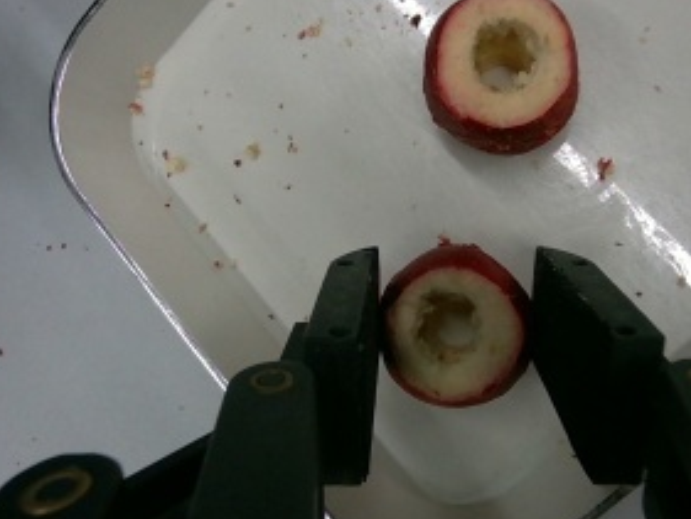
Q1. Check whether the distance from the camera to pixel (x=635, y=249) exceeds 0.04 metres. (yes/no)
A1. yes

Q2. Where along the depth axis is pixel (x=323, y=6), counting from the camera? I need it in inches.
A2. Maybe 5.0 inches.

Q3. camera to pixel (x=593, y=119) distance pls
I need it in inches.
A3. The depth is 4.1 inches.

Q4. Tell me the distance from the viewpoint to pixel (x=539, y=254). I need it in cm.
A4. It's about 10.0 centimetres away.

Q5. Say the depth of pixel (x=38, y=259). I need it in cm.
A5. Somewhere near 15.9 centimetres.

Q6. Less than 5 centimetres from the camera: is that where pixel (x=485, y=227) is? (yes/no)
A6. no

